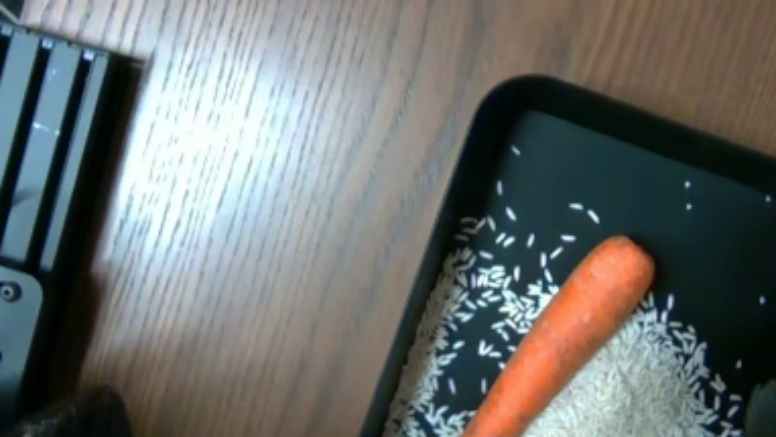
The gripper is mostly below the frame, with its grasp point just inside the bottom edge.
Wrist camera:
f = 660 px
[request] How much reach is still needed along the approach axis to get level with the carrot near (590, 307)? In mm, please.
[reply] 156
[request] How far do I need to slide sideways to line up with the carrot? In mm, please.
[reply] right by 64
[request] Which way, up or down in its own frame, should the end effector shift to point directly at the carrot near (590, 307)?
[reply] down
